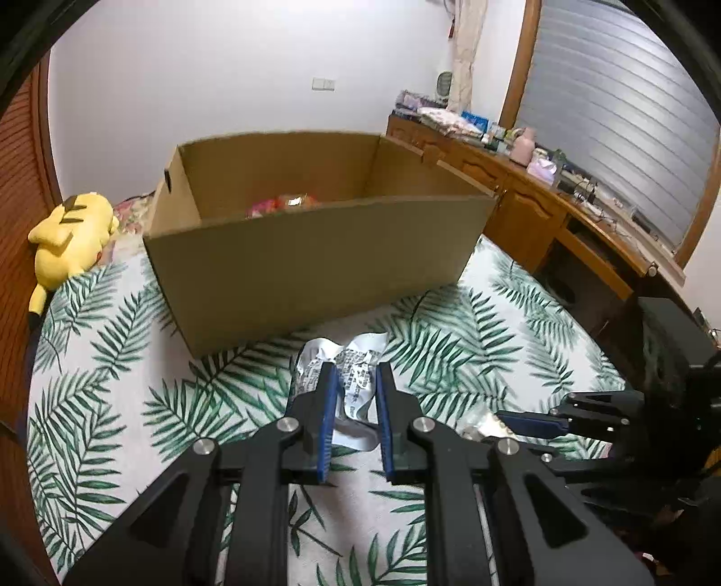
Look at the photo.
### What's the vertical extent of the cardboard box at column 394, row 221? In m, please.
about 0.121 m

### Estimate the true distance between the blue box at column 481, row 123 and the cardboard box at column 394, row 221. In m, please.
about 1.935 m

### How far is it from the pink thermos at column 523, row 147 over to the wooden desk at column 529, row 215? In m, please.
about 0.474 m

